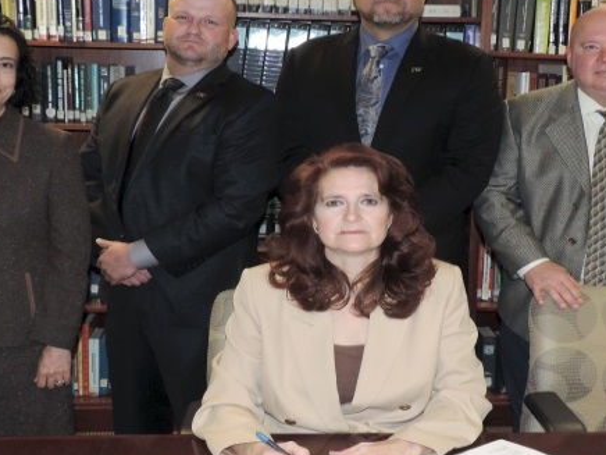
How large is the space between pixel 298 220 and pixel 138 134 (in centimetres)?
97

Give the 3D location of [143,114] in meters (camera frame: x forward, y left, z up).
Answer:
(3.05, 0.50, 0.36)

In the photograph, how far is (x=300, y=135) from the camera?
10.4 ft

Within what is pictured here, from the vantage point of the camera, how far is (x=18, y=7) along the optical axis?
4.06 meters

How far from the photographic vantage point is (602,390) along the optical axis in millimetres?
2378

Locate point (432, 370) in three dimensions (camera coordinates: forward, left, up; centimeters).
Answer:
(211, -29, -32)

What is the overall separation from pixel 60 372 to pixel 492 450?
130 centimetres

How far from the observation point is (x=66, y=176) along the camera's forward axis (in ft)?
8.82

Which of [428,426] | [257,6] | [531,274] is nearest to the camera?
[428,426]

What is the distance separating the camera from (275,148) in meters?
3.04

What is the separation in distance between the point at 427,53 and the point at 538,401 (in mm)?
1336

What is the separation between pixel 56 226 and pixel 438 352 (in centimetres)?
116

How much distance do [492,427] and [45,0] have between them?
2.74 metres

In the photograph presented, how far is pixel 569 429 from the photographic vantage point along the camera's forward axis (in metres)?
2.08

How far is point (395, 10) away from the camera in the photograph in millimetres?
3100

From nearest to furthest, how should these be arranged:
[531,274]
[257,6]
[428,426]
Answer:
[428,426]
[531,274]
[257,6]

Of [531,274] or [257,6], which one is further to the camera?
[257,6]

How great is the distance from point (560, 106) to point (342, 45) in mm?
785

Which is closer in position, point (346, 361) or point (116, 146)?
point (346, 361)

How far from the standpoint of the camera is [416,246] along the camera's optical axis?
2.21 m

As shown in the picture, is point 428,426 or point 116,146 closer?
point 428,426

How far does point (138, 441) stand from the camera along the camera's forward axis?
6.12ft

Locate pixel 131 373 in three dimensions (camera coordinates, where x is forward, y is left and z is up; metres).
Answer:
(3.04, 0.54, -0.46)
